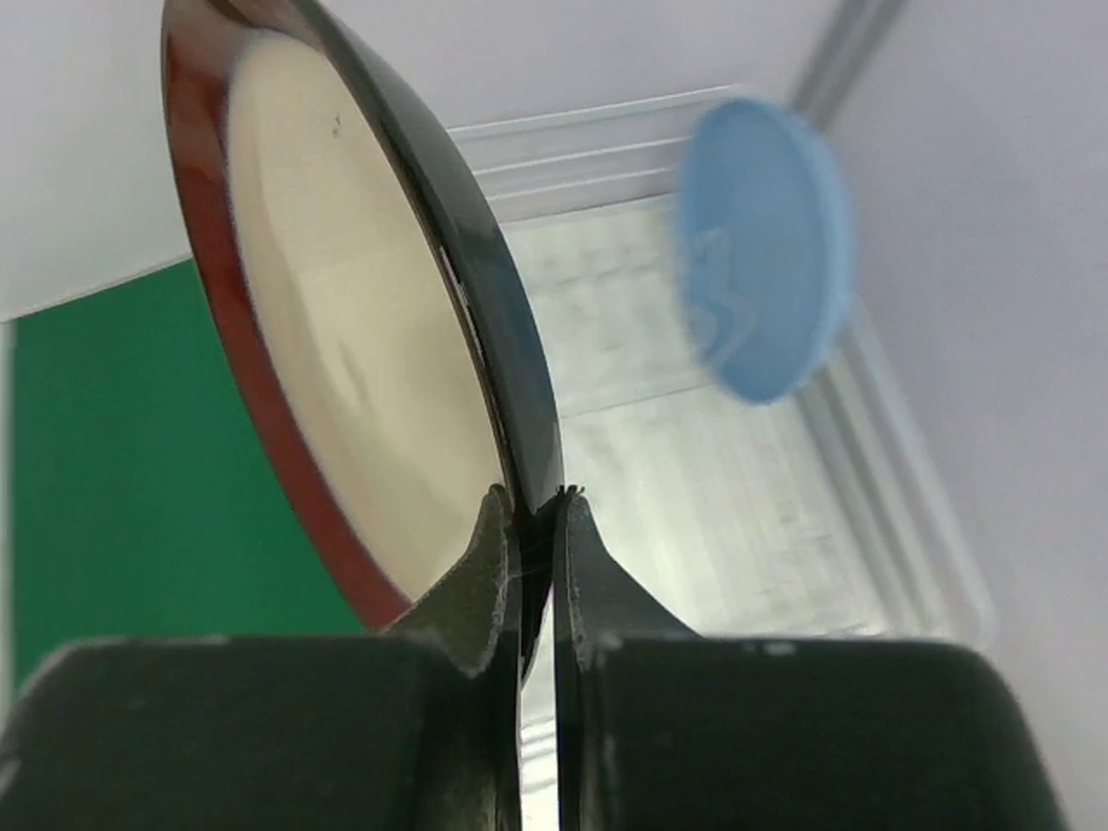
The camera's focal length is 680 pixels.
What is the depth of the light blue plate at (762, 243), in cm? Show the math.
Real span ≈ 18.0 cm
Edges: (754, 99), (776, 398)
Span in the image = √((776 - 754)² + (398 - 99)²) = 300 px
Distance from the camera = focal length · real span / span in the image = 680 · 18.0 / 300 = 40.8 cm
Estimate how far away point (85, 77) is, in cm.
34.8
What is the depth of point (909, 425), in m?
0.51
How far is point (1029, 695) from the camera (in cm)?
45.1
